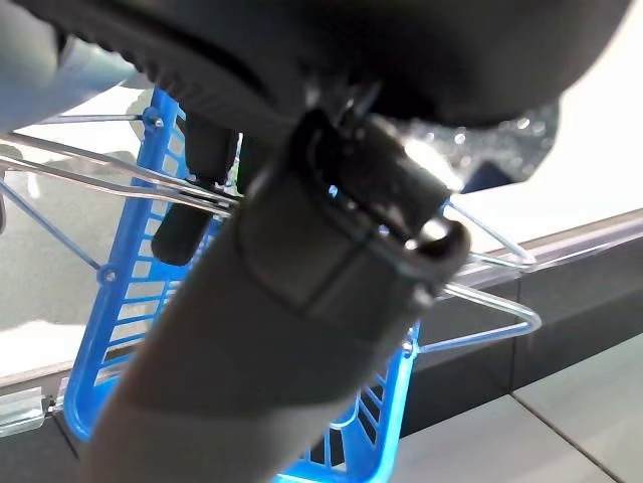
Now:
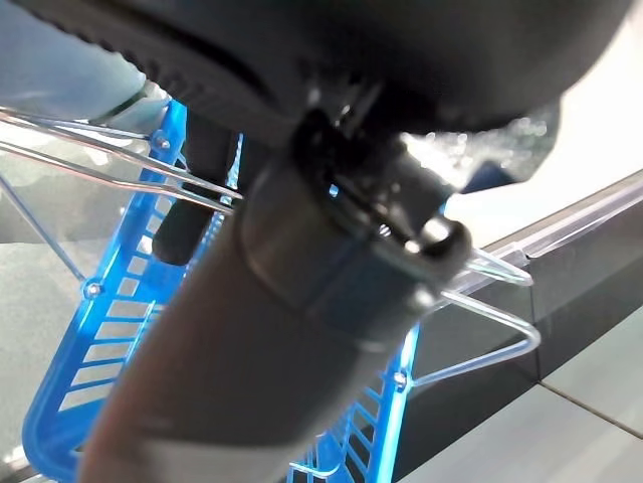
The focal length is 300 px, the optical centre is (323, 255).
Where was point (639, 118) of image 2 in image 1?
out of view
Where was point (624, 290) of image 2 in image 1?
[615, 319]
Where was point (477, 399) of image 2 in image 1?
[445, 399]
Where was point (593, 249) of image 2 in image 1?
[591, 274]
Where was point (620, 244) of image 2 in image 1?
[620, 273]
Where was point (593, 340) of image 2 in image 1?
[572, 363]
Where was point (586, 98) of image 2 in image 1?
[618, 118]
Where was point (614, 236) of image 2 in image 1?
[615, 265]
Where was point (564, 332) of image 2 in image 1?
[544, 350]
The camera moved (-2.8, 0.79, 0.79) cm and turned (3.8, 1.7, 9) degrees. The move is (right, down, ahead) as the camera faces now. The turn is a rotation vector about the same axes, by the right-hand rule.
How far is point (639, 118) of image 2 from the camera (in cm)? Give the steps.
Same point in image 1: out of view, so can't triangulate
Estimated depth ≈ 88.0 cm
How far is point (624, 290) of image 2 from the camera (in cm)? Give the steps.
Same point in image 1: (615, 319)
Lens distortion: small
With the camera's turn undone = (615, 319) rotated by (-3.8, -1.7, -9) degrees = (609, 293)
Disparity in x = 609 - 624 = -15 px
Pixels from centre = 609 - 323 = 286 px
Depth = (focal length * move right - pixels from centre * move ahead) / disparity = (300 * (-2.8) - 286 * 0.79) / (-15) = (-840 - 225.94) / (-15) = -1065.94 / (-15) = 71.1 cm
